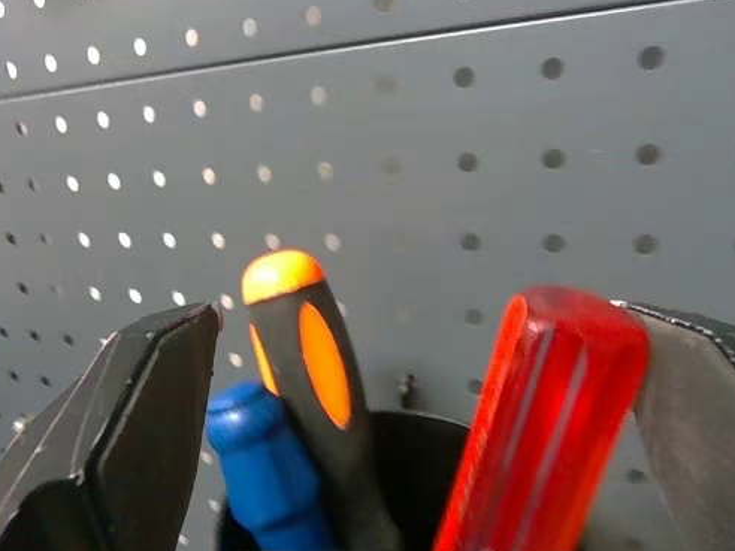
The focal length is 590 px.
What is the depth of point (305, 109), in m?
0.19
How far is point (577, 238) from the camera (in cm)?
16.5
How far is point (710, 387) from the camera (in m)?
0.08
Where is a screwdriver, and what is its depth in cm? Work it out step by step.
Pixel: (537, 424)
Opposite edges: (471, 427), (605, 467)
Span in pixels = sqrt((605 - 471)^2 + (467 - 427)^2) = 140 px
Actual span: about 2.2 cm
Depth = focal length * actual span / span in pixels = 590 * 2.2 / 140 = 9.3 cm
